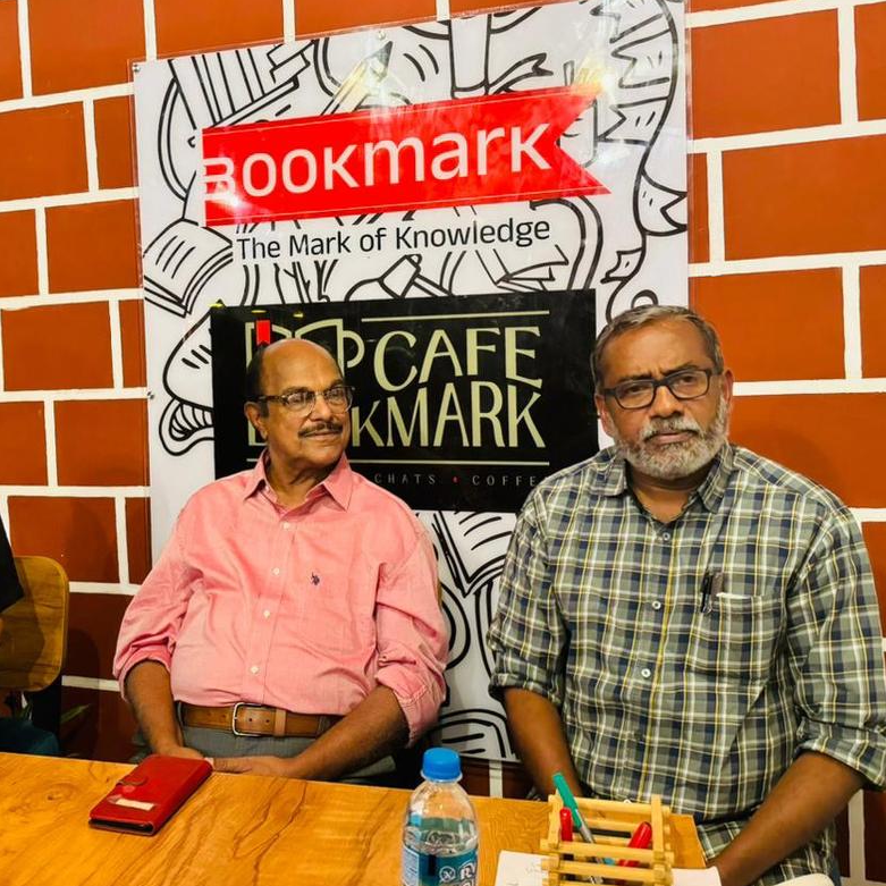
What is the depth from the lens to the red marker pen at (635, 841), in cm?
108.1
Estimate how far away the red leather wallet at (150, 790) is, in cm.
129.5
